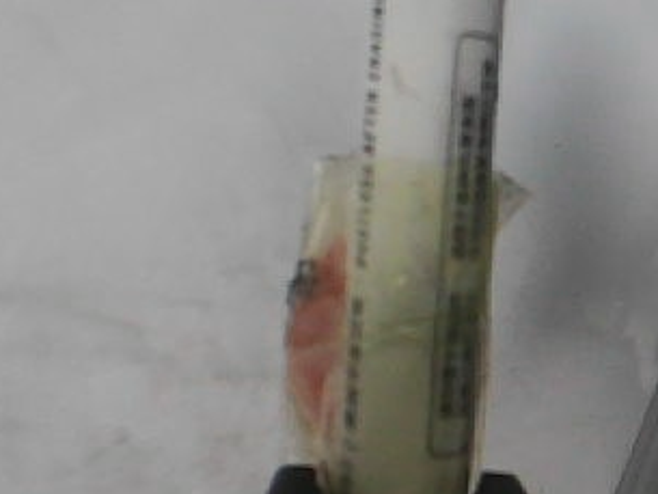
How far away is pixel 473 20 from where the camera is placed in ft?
0.308

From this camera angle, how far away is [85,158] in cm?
21.3

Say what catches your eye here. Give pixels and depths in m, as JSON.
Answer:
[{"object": "marker", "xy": [432, 206], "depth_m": 0.094}]

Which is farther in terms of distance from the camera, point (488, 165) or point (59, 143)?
point (59, 143)

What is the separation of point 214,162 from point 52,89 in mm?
35

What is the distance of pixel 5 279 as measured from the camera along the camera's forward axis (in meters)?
0.193

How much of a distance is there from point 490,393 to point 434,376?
0.446ft

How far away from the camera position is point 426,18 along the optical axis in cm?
9.4

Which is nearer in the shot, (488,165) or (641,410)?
(488,165)

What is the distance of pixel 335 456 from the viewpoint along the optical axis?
10.1 cm

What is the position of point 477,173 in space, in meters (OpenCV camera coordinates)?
(0.013, -0.007, 0.095)

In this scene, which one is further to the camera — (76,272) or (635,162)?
(635,162)

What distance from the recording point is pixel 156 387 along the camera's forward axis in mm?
195

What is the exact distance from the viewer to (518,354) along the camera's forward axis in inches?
9.37

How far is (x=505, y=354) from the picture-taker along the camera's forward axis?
237mm

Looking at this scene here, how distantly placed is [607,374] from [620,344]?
0.036 feet

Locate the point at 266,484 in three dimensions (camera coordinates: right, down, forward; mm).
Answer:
(-11, 43, 193)
